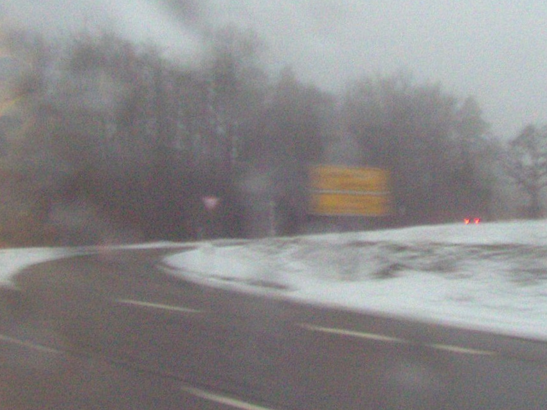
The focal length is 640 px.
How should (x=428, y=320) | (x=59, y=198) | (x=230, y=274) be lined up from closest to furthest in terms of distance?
(x=428, y=320), (x=230, y=274), (x=59, y=198)

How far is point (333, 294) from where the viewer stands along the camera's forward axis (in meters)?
15.4

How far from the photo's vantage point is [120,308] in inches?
515

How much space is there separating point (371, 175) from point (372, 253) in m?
3.44

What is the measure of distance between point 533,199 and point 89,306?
189 feet

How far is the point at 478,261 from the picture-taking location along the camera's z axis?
56.1 feet

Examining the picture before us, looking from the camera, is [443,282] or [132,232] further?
[132,232]

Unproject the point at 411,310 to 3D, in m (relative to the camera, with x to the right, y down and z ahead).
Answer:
(2.70, 2.00, 12.40)

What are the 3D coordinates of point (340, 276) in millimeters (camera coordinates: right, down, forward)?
(2153, 2196, 20210)

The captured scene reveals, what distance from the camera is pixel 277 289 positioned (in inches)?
649

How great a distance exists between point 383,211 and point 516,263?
12.9ft

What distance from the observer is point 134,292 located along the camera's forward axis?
16.9 m

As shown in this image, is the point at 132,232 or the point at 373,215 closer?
the point at 373,215

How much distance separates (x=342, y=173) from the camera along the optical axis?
17711 millimetres

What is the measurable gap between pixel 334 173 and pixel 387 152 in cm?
176

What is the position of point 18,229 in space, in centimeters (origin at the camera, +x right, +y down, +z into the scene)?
(-2307, 221, 5975)

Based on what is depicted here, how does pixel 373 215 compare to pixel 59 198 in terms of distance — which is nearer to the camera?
pixel 373 215

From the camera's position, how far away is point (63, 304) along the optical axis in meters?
14.0

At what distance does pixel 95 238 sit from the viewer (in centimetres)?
6609

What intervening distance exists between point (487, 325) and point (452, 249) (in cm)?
820

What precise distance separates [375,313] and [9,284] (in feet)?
42.3

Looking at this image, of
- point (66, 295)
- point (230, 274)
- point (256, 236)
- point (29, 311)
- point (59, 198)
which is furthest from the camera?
point (256, 236)

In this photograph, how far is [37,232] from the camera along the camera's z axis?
188 ft
